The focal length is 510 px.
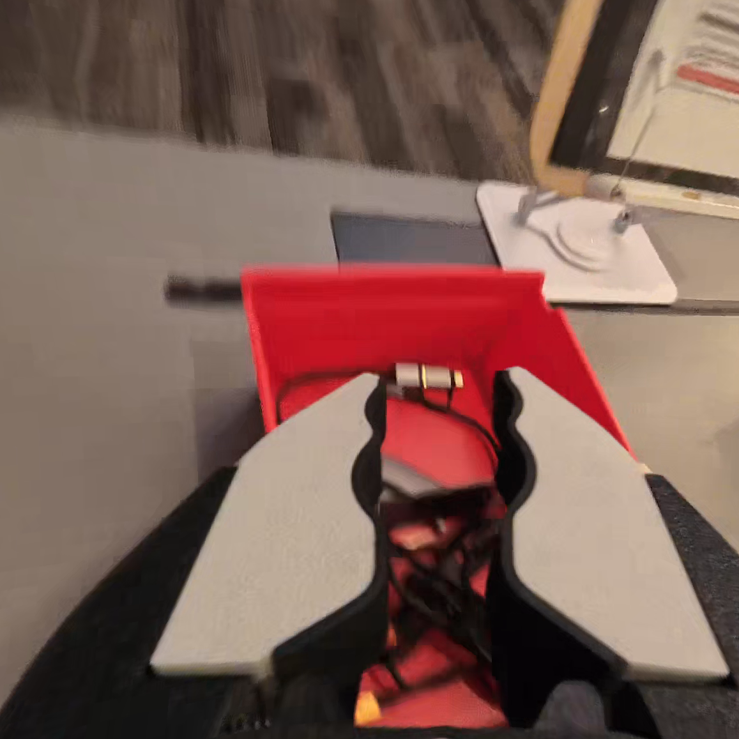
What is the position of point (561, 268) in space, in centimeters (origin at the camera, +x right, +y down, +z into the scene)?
(20.9, -10.6, 53.8)

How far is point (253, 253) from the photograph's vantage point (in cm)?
46.6

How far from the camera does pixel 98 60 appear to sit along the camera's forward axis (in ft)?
5.748

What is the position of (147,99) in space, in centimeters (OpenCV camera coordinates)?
(-62.3, -77.4, 170.3)

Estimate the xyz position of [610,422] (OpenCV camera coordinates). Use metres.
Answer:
(0.157, 0.035, 0.310)

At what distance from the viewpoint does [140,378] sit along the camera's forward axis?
1.253 ft

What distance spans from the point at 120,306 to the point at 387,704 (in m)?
0.326

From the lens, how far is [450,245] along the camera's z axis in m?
0.525

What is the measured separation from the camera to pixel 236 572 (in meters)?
0.075

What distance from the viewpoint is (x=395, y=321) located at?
0.372 meters

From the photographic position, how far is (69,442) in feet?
1.143

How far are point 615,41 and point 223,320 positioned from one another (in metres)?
0.338

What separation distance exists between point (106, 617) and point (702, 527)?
0.087 meters

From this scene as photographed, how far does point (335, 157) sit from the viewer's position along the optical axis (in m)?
1.744

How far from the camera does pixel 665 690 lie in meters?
0.053
